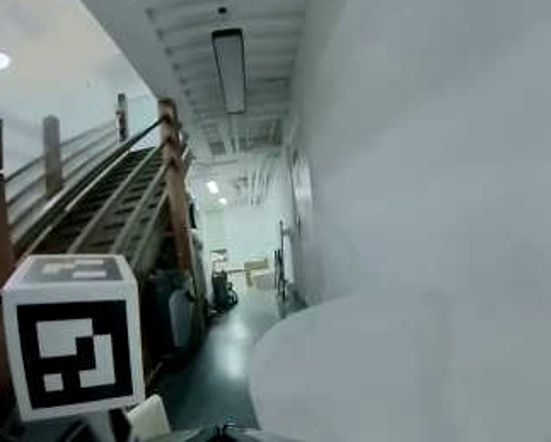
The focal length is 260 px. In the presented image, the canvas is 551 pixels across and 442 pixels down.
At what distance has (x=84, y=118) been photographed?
314.0 centimetres

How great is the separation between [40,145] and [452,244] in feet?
11.44

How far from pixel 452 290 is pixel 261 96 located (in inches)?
122.29

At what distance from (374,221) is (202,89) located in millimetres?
2447

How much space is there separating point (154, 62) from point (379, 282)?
234.4cm

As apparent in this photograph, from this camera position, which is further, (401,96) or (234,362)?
(234,362)

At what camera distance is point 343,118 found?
1.69m

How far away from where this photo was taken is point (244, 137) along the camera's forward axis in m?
3.86

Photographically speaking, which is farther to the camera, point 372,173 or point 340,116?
point 340,116

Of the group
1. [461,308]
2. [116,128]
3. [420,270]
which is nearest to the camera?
[461,308]

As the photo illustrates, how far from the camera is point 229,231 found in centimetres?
412.9

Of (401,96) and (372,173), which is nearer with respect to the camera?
(401,96)

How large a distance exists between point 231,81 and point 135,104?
334.4 cm

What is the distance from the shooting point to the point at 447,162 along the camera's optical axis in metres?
0.83

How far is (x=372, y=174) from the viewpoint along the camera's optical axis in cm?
138.4

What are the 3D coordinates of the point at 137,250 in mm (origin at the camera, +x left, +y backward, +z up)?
(932, -1579, -162)

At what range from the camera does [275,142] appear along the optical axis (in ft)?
12.94

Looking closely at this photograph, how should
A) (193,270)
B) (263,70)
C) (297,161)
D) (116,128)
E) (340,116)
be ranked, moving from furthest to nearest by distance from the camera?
1. (116,128)
2. (297,161)
3. (263,70)
4. (193,270)
5. (340,116)

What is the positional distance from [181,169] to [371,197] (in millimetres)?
1811

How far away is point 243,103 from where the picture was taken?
2697 millimetres

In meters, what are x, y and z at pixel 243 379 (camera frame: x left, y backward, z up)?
(0.195, -1.515, -1.077)

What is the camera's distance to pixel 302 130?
273.6 cm

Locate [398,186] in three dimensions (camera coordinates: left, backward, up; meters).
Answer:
(-0.543, -1.153, 0.166)
